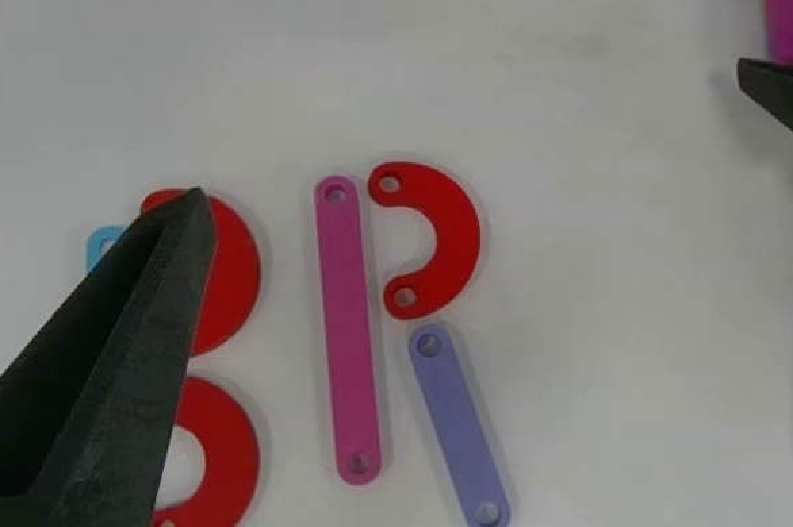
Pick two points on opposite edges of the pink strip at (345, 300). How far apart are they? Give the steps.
True size ~ 13.0 cm
Opposite edges: (336, 176), (360, 484)
Apparent size = sqrt((360 - 336)**2 + (484 - 176)**2) = 309 px
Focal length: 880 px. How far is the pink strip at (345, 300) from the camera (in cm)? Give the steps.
Depth = focal length * true size / apparent size = 880 * 13.0 / 309 = 37.0 cm
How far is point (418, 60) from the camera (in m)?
0.403
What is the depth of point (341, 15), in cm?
40.8
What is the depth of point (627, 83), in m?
0.404
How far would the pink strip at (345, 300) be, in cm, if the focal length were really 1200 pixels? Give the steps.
Depth = focal length * true size / apparent size = 1200 * 13.0 / 309 = 50.5 cm
